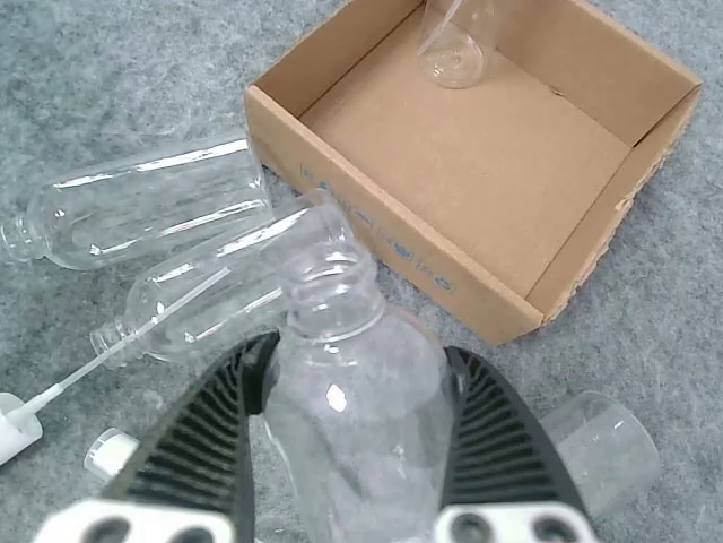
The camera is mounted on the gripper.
Input: Which is nearer to us in this shot, pixel (479, 317) or pixel (157, 108)?
Options: pixel (479, 317) | pixel (157, 108)
Output: pixel (479, 317)
Input: Depth to the cardboard box near (373, 232), please.
Options: 0.120 m | 0.233 m | 0.062 m
Output: 0.233 m
Input: What distance is pixel (240, 332) from the camera at?
Options: 0.081 m | 0.162 m | 0.114 m | 0.229 m
Output: 0.229 m
Input: Hey, which is nearer the camera, pixel (235, 421) or pixel (406, 140)?
Options: pixel (406, 140) | pixel (235, 421)
Output: pixel (235, 421)
Input: Give me the range from the camera to pixel (550, 249).
Options: 0.462 m | 0.800 m | 0.266 m
Output: 0.266 m
Input: how far between pixel (235, 421) and the cardboard box near (373, 232)
Options: 0.899 m | 0.267 m | 0.145 m | 0.490 m
Output: 0.145 m
Input: Taking 0.7 m as the threshold, is pixel (564, 213) beyond it from the camera?
Options: Yes | No
Output: No
